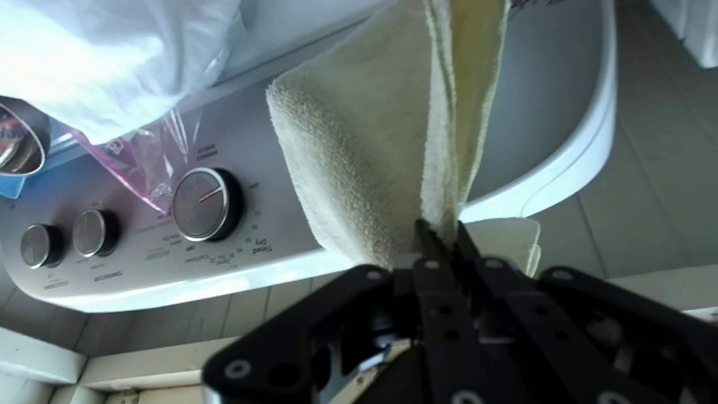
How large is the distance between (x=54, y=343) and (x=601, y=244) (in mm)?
868

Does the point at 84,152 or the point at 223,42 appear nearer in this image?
the point at 223,42

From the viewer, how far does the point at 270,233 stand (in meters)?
0.351

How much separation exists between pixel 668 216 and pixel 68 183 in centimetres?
69.5

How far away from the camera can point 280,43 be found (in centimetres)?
35.2

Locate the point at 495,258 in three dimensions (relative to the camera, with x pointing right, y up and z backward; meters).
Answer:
(0.042, -0.017, -0.130)

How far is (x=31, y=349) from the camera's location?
63.8 cm

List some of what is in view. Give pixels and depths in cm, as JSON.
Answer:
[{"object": "smaller white towel", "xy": [353, 152], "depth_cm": 19.6}]

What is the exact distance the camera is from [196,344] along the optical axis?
0.638 m

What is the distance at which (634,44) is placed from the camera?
57.8cm

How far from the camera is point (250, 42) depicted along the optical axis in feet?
1.149

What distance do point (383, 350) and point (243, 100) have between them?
299 millimetres

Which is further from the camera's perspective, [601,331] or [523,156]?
[523,156]

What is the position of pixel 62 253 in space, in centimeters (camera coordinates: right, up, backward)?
(-33.1, -5.5, -45.7)

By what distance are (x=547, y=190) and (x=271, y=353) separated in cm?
26.9

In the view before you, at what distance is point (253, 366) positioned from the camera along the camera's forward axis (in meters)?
0.086

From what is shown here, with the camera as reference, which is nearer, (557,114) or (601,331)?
(601,331)

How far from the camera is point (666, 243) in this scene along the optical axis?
1.563 ft
